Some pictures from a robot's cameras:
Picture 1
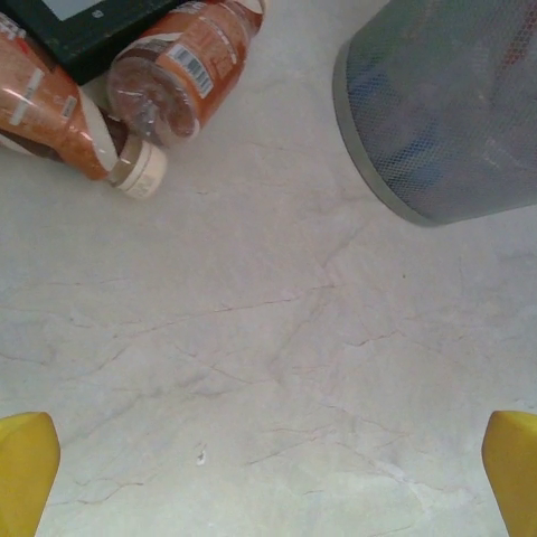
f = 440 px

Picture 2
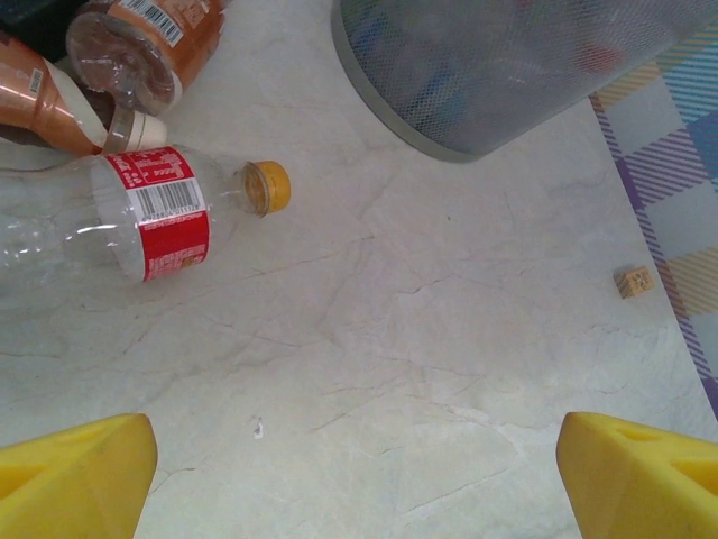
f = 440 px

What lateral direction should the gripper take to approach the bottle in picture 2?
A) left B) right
A
